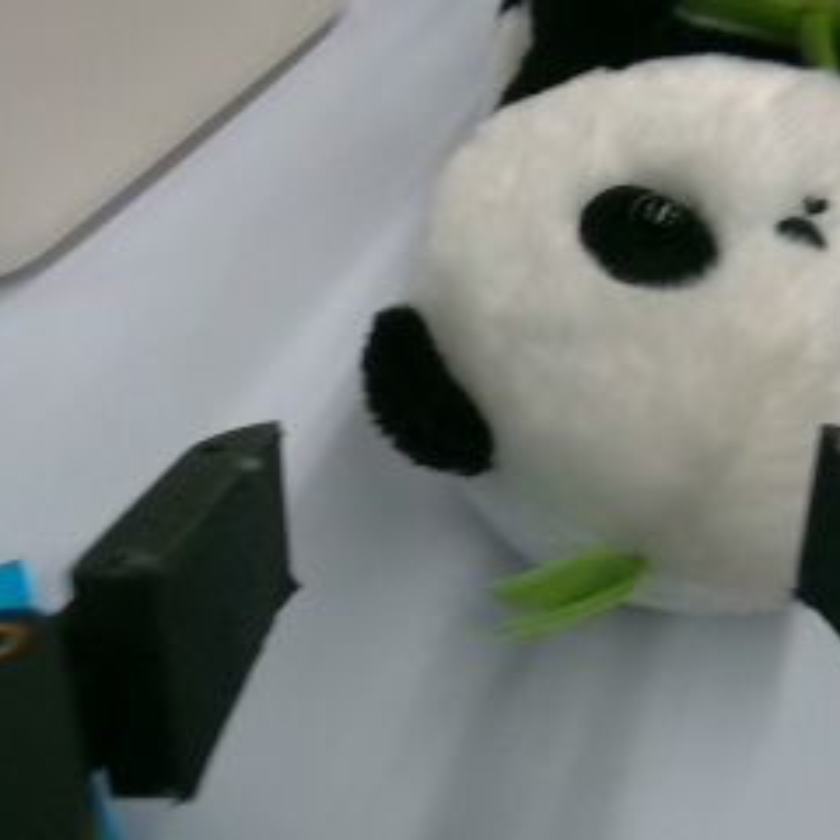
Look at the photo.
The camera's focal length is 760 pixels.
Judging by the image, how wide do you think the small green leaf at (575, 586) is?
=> around 1.1 cm
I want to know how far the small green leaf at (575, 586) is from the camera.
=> around 15.1 cm
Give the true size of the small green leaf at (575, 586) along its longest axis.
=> around 2.9 cm
